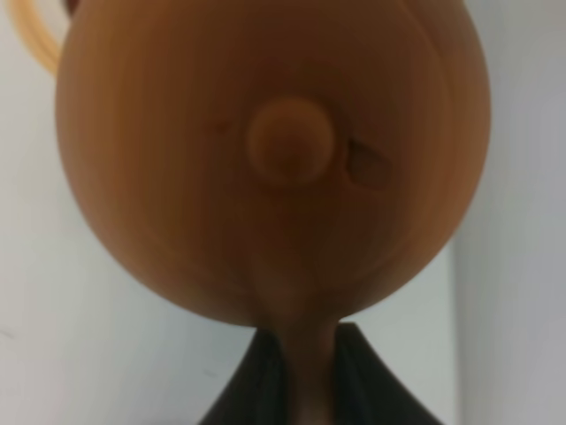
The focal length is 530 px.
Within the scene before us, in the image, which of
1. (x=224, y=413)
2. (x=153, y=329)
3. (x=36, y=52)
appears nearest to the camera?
(x=224, y=413)

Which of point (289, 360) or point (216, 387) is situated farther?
point (216, 387)

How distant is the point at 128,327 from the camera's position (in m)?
0.260

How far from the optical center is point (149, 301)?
0.262 meters

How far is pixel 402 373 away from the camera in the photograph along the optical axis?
1.160 feet

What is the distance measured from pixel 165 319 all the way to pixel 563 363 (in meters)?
0.225

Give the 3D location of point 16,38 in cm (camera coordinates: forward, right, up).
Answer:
(19.3, -9.5, 6.4)

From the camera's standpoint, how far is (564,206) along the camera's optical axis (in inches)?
11.07

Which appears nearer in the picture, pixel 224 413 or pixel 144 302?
pixel 224 413

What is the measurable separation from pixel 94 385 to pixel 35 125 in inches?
5.02

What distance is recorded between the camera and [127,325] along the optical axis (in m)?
0.259

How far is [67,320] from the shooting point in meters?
0.241

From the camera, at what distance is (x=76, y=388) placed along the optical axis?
0.254 metres

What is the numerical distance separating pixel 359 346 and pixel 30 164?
16.3 centimetres

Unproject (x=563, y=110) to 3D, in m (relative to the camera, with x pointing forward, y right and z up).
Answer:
(0.270, 0.142, 0.053)

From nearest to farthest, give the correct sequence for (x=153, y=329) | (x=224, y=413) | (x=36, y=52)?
(x=224, y=413)
(x=36, y=52)
(x=153, y=329)

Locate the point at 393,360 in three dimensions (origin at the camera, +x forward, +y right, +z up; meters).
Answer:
(0.346, 0.073, -0.093)

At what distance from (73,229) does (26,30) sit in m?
0.081

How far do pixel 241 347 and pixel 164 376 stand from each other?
4.6cm

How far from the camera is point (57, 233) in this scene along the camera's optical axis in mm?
226

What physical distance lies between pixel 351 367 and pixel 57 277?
0.176m

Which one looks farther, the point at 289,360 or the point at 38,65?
the point at 38,65

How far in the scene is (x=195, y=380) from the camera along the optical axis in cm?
29.3
